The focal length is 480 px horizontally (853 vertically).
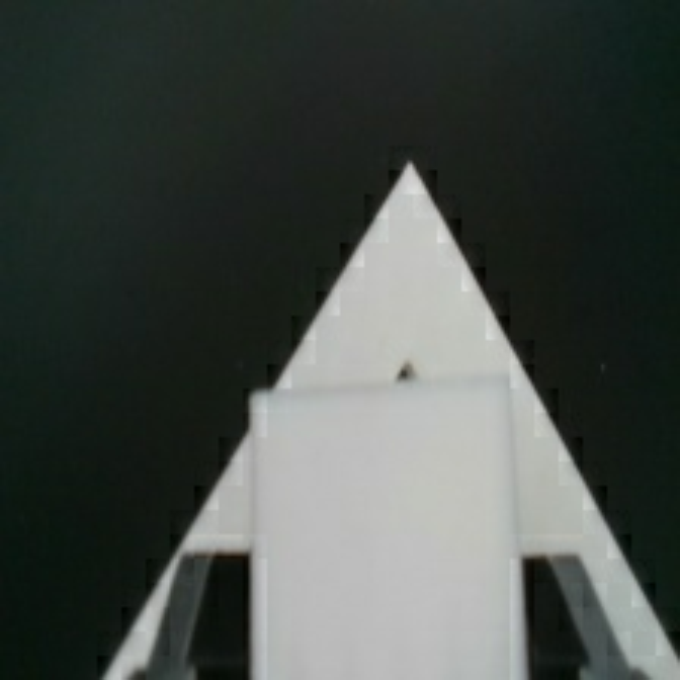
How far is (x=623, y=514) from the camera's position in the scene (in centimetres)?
15.1

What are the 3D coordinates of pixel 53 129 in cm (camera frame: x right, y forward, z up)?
(-9.2, 15.2, 3.7)

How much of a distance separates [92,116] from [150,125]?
0.72 inches

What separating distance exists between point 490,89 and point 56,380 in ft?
0.48

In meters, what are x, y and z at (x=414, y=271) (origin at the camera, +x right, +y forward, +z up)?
(0.018, 0.122, 0.009)

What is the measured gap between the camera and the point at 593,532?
12.1 cm

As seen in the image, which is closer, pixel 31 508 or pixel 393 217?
pixel 393 217

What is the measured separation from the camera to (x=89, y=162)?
15.2 cm

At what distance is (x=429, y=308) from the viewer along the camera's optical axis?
122mm

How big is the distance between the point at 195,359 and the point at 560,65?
0.414 ft

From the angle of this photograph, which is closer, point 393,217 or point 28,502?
point 393,217

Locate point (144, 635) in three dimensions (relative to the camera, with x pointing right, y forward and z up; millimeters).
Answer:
(-51, 123, -43)

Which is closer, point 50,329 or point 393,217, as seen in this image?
point 393,217

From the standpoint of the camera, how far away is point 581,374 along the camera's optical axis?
0.15 m

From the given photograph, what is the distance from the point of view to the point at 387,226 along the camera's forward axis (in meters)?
0.12

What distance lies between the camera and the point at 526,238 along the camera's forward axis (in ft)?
0.50

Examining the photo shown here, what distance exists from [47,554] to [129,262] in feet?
0.19

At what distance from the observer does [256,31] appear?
0.15 meters

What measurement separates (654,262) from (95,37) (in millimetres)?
180

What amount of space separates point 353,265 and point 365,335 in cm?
1.1

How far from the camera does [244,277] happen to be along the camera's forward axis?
15.2cm
